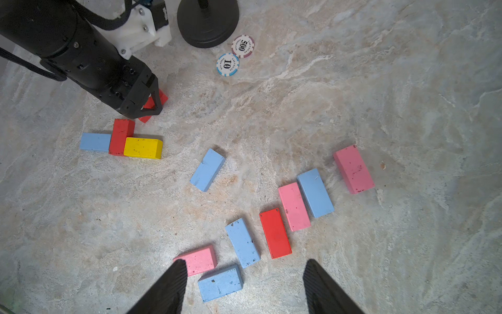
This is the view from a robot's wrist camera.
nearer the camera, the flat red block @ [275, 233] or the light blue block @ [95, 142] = The flat red block.
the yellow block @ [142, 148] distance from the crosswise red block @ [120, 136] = 4.9 centimeters.
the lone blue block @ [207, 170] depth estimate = 27.6 centimeters.
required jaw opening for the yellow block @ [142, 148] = 3.1 centimeters.
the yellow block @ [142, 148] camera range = 29.8 centimeters.
